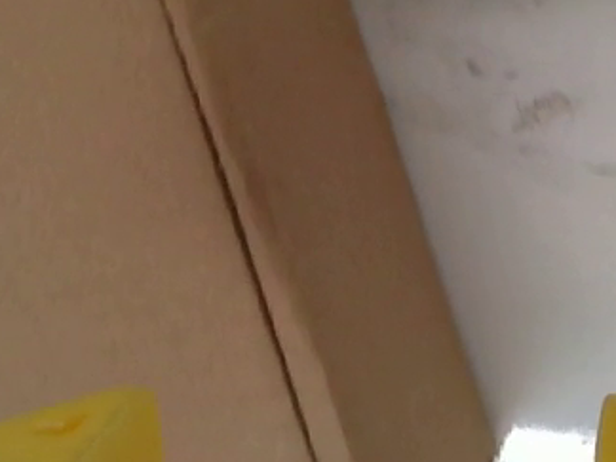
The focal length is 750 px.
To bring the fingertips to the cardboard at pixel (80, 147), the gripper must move 2 inches to the left, 0 inches up and 2 inches forward.
